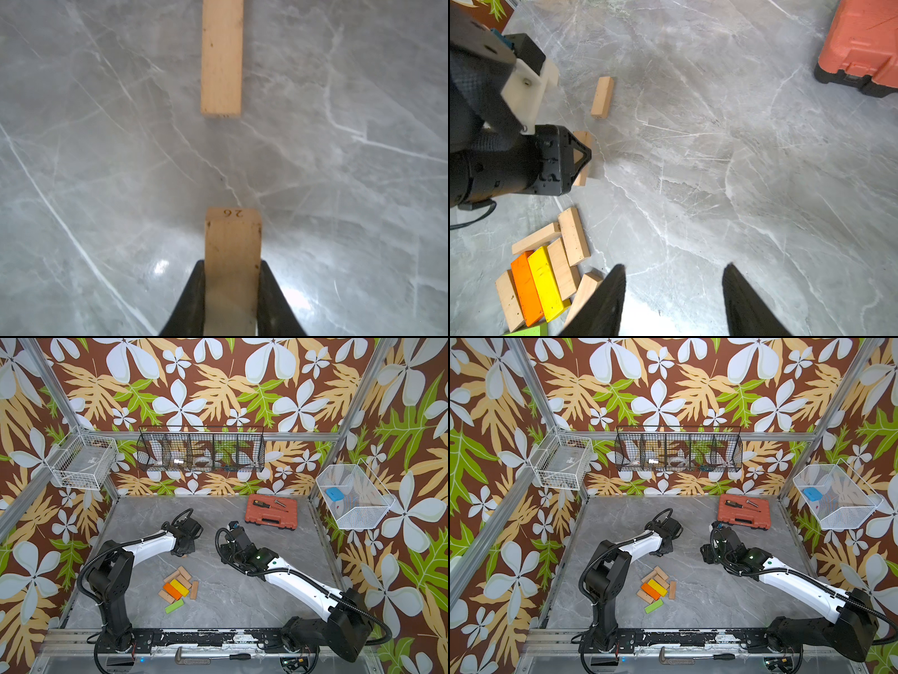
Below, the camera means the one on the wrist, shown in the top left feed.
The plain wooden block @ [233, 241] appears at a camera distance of 7.9 cm.
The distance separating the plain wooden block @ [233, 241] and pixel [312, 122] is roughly 9.0 cm.
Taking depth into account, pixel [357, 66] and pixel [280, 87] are 5.0 cm apart.
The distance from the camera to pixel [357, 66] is 11.7 cm.
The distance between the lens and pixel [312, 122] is 12.2 cm.
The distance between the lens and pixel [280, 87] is 12.2 cm.
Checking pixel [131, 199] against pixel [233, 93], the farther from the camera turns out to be pixel [131, 199].
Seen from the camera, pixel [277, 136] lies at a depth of 12.4 cm.
